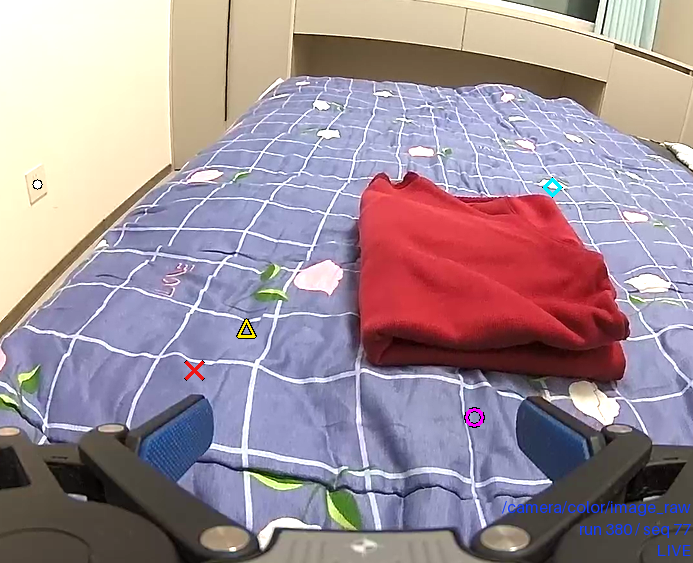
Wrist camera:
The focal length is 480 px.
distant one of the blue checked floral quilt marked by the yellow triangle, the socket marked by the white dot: the socket
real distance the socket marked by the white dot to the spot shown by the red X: 47.5 in
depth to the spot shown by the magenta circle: 10.5 in
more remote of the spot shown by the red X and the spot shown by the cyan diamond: the spot shown by the cyan diamond
